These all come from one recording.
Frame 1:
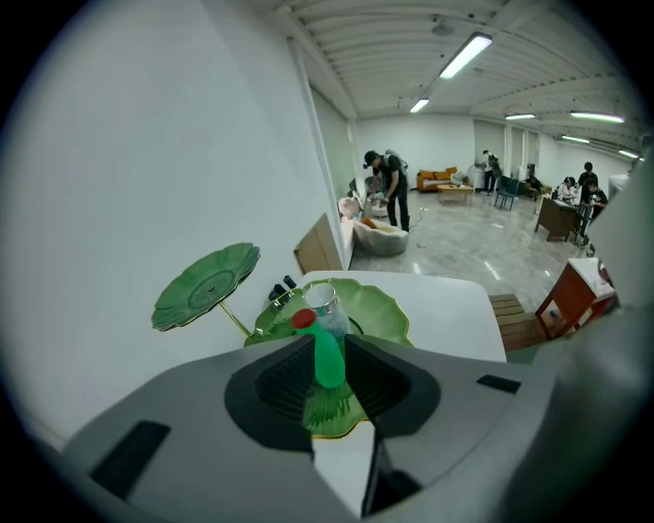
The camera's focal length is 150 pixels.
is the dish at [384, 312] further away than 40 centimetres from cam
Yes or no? No
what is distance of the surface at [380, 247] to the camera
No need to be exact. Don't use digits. Two hundred twenty-three centimetres
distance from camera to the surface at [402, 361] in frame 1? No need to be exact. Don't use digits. Six centimetres
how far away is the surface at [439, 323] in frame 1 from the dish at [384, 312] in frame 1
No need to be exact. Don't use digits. Twenty-four centimetres
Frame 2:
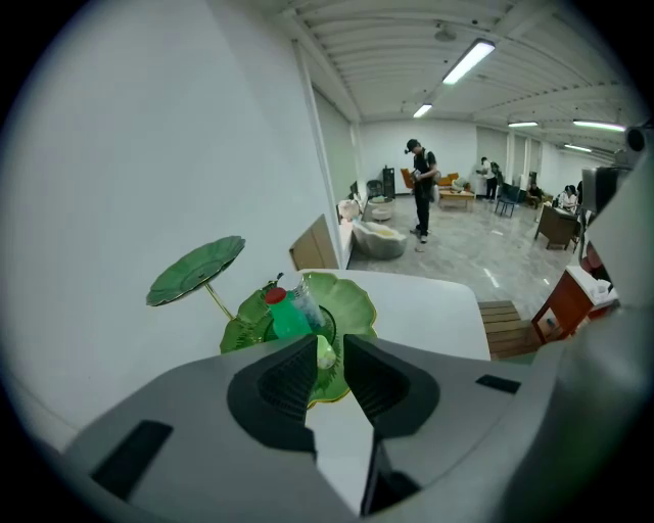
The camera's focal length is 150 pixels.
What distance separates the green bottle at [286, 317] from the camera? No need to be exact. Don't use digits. Fourteen centimetres
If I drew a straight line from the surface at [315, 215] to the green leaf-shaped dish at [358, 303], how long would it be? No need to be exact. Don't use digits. One hundred nine centimetres
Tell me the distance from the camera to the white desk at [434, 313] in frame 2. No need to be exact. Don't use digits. Thirty-three centimetres
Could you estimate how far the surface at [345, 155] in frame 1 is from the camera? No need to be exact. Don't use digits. Three hundred fifteen centimetres
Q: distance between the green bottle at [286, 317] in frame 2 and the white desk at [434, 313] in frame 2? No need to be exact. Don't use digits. Thirty-seven centimetres
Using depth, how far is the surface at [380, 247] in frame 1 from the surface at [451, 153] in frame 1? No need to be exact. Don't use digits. Four hundred sixty centimetres
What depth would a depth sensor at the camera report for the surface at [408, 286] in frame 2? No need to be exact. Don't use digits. Forty-two centimetres
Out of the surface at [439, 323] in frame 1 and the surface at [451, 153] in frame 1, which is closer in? The surface at [439, 323] in frame 1
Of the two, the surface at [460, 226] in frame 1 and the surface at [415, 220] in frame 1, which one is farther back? The surface at [415, 220] in frame 1
